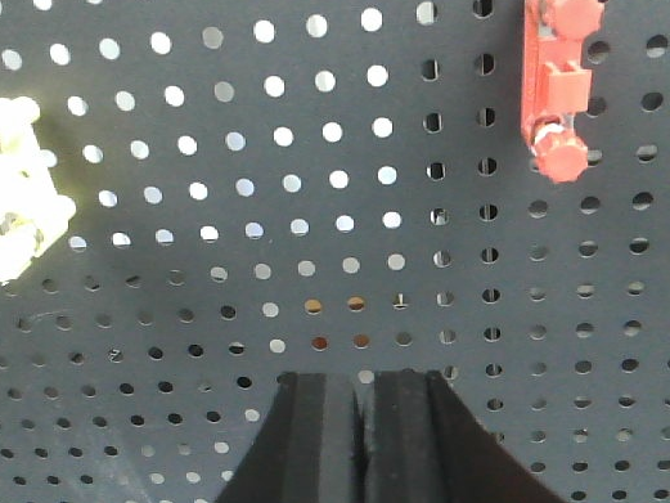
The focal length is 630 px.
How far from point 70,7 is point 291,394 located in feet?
0.498

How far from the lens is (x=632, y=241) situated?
207 millimetres

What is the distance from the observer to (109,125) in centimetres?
21.0

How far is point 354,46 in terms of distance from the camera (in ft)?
0.625

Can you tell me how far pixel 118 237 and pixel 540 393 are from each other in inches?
6.52

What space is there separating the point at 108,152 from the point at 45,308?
0.246 feet

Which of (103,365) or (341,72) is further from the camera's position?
(103,365)

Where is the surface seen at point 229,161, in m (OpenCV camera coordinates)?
(-0.035, -0.030, 0.212)

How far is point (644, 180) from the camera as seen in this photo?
19.7 cm

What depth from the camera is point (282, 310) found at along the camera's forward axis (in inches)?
9.35

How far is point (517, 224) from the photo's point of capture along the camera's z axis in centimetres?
20.9

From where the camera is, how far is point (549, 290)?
0.219 metres

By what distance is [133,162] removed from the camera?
0.216 metres

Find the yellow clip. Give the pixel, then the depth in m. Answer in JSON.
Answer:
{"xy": [8, 187], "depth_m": 0.199}

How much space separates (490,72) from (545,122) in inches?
1.19

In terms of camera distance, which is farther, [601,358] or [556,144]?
[601,358]

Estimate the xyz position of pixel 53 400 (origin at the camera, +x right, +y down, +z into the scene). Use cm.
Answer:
(-11.7, 6.3, 27.4)
